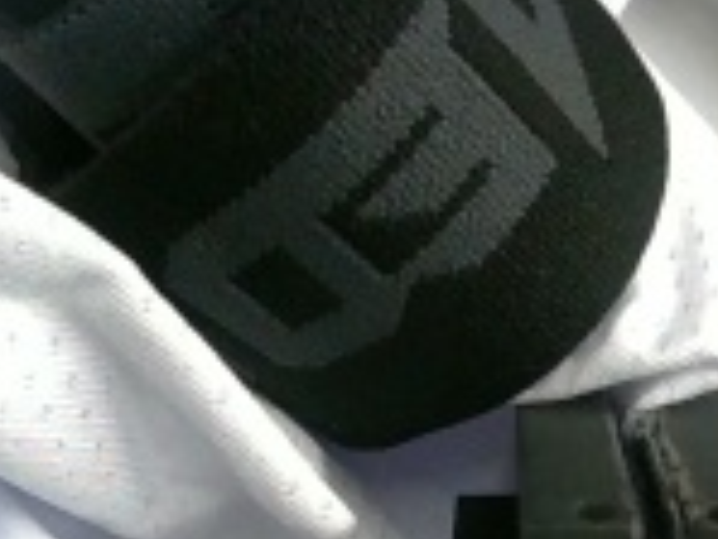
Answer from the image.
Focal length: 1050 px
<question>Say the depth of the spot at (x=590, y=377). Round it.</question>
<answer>10 cm.</answer>
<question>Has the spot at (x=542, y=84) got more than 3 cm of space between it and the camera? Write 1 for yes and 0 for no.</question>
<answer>1</answer>
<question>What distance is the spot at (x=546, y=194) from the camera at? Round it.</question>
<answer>10 cm.</answer>
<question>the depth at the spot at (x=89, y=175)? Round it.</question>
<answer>8 cm.</answer>
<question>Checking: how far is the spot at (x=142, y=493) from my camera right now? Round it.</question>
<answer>9 cm.</answer>
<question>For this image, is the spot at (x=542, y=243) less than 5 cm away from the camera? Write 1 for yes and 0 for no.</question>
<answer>0</answer>
